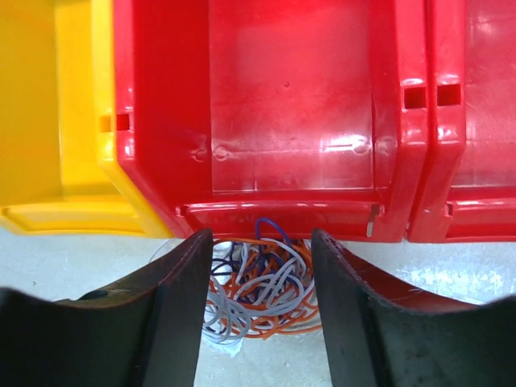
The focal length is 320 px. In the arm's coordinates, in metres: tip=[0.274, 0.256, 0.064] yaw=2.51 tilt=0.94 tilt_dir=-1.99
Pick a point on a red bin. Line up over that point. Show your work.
Red bin: at (290, 106)
Where the gripper would land: (268, 234)
Offset right in the picture ≈ 0.005 m
Offset up in the picture ≈ 0.076 m
Picture right, in the arm's axes = (cos(yaw), sin(yaw)) = (cos(2.51), sin(2.51)) = (-0.807, 0.590)
Picture up, in the arm's axes = (-sin(yaw), cos(yaw)) = (-0.590, -0.807)
Move = offset right · picture right + offset up · picture up = 0.005 · (-0.807, 0.590) + 0.076 · (-0.590, -0.807) = (-0.049, -0.058) m
Goal = tip + move = (0.274, 0.256) + (-0.049, -0.058) = (0.225, 0.198) m
Length of the move = √((-0.049)² + (-0.058)²) = 0.076 m
Lined up to begin with (within 0.02 m)? 0.076 ≥ 0.02, so no
